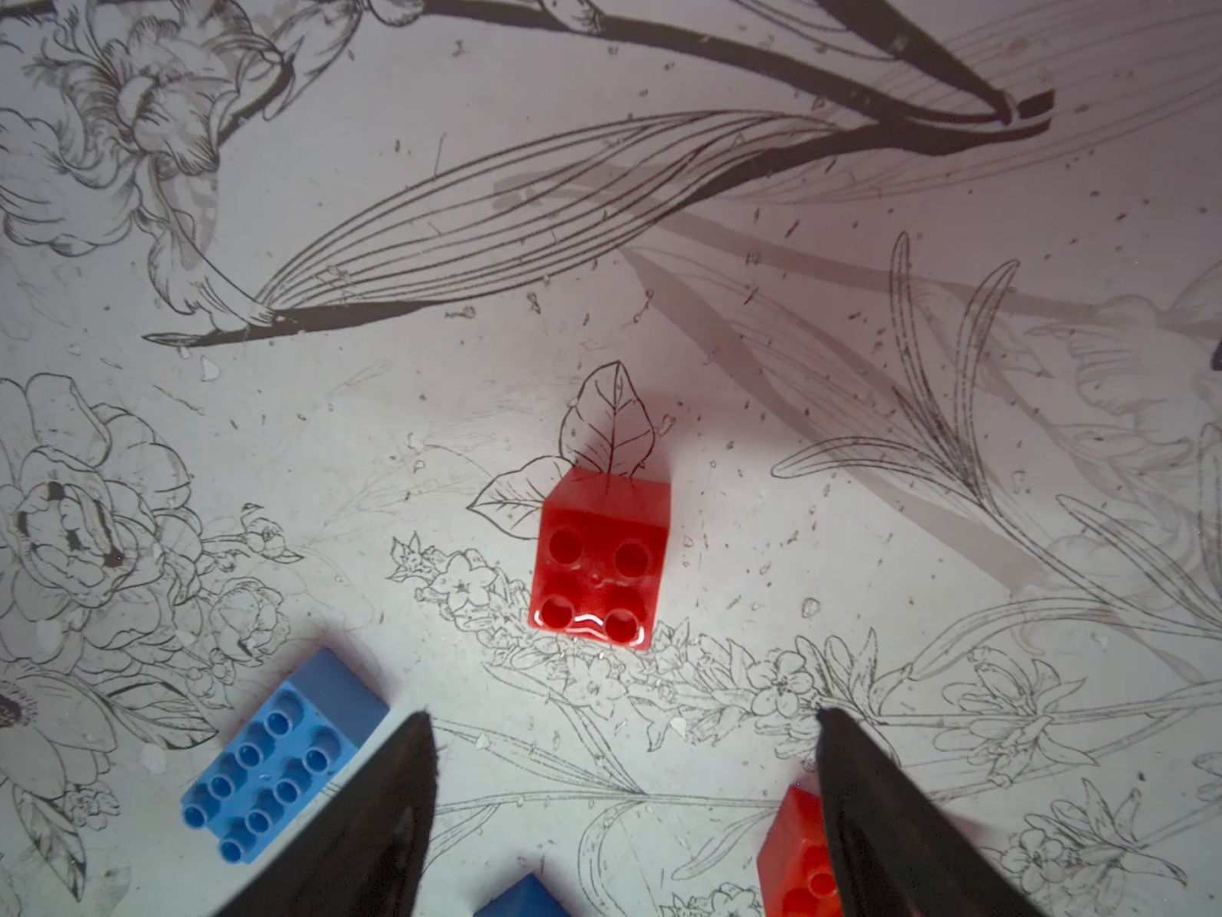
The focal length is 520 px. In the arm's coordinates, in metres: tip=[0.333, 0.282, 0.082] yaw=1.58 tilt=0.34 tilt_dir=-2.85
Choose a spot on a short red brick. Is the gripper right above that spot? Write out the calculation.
Short red brick: pixel (600, 555)
Going straight down, the gripper lands at: (640, 652)
Offset right in the picture ≈ -0.010 m
Offset up in the picture ≈ 0.022 m
Picture right, in the arm's axes = (cos(yaw), sin(yaw)) = (cos(1.58), sin(1.58)) = (-0.009, 1.000)
Picture up, in the arm's axes = (-sin(yaw), cos(yaw)) = (-1.000, -0.009)
Move = offset right × picture right + offset up × picture up = -0.010 × (-0.009, 1.000) + 0.022 × (-1.000, -0.009) = (-0.022, -0.010) m
New position = tip + move = (0.333, 0.282) + (-0.022, -0.010) = (0.311, 0.272) m
Length of the move = √((-0.022)² + (-0.010)²) = 0.024 m
Lined up (within 0.02 m)? 0.024 ≥ 0.02, so no
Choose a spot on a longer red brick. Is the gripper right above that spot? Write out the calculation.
Longer red brick: pixel (796, 857)
Going straight down, the gripper lands at: (640, 652)
Offset right in the picture ≈ 0.047 m
Offset up in the picture ≈ -0.072 m
Picture right, in the arm's axes = (cos(yaw), sin(yaw)) = (cos(1.58), sin(1.58)) = (-0.009, 1.000)
Picture up, in the arm's axes = (-sin(yaw), cos(yaw)) = (-1.000, -0.009)
Move = offset right × picture right + offset up × picture up = 0.047 × (-0.009, 1.000) + (-0.072) × (-1.000, -0.009) = (0.072, 0.048) m
New position = tip + move = (0.333, 0.282) + (0.072, 0.048) = (0.405, 0.330) m
Length of the move = √(0.072² + 0.048²) = 0.087 m
Lined up (within 0.02 m)? 0.087 ≥ 0.02, so no
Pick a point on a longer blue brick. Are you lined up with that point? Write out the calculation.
Longer blue brick: pixel (283, 755)
Going straight down, the gripper lands at: (640, 652)
Offset right in the picture ≈ -0.116 m
Offset up in the picture ≈ -0.052 m
Picture right, in the arm's axes = (cos(yaw), sin(yaw)) = (cos(1.58), sin(1.58)) = (-0.009, 1.000)
Picture up, in the arm's axes = (-sin(yaw), cos(yaw)) = (-1.000, -0.009)
Move = offset right × picture right + offset up × picture up = -0.116 × (-0.009, 1.000) + (-0.052) × (-1.000, -0.009) = (0.053, -0.116) m
New position = tip + move = (0.333, 0.282) + (0.053, -0.116) = (0.386, 0.166) m
Length of the move = √(0.053² + (-0.116)²) = 0.128 m
Lined up (within 0.02 m)? 0.128 ≥ 0.02, so no
